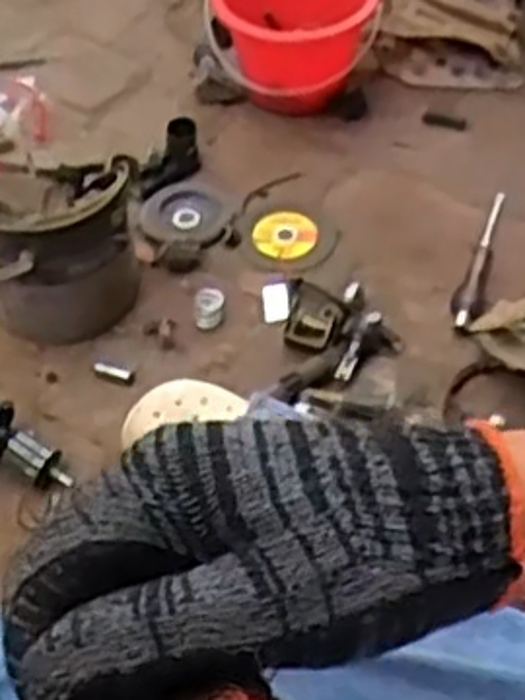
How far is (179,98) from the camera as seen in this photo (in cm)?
126.6

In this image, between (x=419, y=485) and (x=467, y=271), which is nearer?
(x=419, y=485)

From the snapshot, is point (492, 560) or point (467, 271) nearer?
point (492, 560)

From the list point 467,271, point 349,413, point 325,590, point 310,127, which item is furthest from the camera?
point 310,127

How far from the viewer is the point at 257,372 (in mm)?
1053

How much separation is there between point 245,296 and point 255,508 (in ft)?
2.76

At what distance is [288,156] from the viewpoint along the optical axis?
1.22 metres

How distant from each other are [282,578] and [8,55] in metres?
1.18

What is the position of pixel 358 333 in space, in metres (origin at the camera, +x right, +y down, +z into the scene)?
(0.088, -0.015, 1.045)

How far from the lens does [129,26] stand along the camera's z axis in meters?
1.32

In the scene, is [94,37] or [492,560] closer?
[492,560]

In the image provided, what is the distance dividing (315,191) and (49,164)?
0.30 meters

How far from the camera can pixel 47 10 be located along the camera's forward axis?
134.3cm

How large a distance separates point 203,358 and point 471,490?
791 millimetres

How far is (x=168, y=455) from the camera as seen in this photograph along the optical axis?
0.27 m

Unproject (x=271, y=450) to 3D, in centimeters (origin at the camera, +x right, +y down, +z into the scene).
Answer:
(0.2, 2.4, 27.0)

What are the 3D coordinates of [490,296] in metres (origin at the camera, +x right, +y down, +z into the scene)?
(0.219, -0.051, 1.100)

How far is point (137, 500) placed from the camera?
0.881 ft

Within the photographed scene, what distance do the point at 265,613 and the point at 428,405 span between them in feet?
2.59

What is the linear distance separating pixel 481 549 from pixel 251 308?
83.3 cm

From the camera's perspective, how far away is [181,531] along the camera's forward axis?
0.27 metres

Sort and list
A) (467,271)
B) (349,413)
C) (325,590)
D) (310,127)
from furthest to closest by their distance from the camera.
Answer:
(310,127) > (467,271) > (349,413) > (325,590)

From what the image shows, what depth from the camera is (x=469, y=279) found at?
1.12 m
